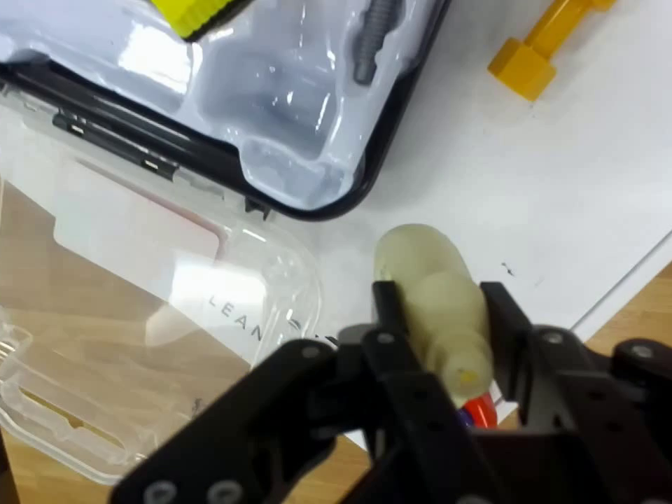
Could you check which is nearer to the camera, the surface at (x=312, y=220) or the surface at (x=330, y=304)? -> the surface at (x=312, y=220)
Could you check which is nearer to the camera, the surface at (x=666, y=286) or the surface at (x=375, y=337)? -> the surface at (x=375, y=337)
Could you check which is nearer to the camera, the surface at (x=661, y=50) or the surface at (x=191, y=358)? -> the surface at (x=661, y=50)
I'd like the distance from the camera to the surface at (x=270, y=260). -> 33.4 centimeters
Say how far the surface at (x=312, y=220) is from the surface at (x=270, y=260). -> 7.5 centimeters
